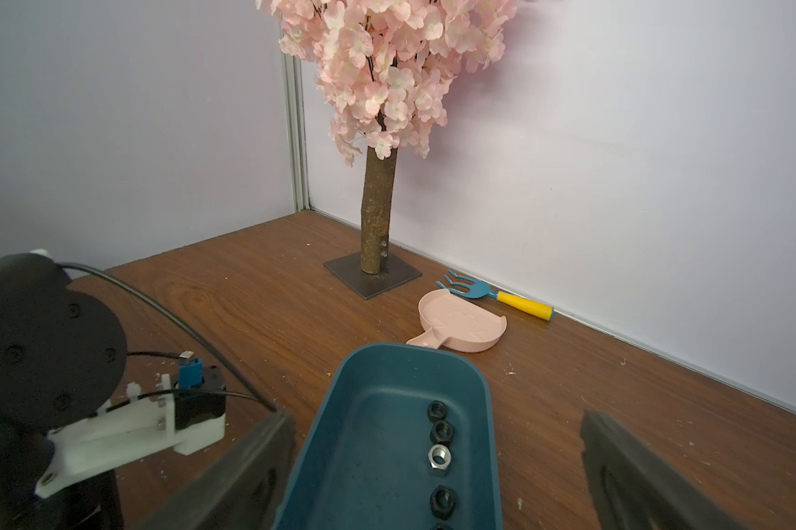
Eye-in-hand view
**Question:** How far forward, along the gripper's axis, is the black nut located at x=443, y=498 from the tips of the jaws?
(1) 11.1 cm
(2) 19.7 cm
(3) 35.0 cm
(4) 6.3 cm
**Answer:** 1

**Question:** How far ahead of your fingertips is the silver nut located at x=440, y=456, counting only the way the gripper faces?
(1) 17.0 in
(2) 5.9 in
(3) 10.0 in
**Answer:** 2

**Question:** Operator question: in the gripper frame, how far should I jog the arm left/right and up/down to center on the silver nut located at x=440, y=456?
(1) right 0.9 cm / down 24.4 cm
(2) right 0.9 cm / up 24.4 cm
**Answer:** 1

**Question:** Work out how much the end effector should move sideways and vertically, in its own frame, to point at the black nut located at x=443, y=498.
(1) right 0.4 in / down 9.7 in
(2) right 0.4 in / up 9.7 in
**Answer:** 1

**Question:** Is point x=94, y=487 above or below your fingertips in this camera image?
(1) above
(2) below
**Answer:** 2

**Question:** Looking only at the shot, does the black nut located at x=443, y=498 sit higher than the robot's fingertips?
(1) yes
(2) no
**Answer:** 2

